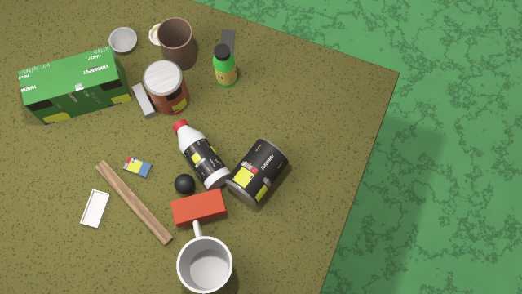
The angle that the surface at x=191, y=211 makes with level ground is 0 degrees.
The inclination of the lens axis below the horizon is 72 degrees.
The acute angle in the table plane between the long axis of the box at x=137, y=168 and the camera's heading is 65 degrees.
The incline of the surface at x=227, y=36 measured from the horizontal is 0 degrees.
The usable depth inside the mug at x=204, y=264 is 3 inches.
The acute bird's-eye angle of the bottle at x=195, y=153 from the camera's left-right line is 55 degrees.
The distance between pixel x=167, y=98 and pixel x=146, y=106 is 3 inches.
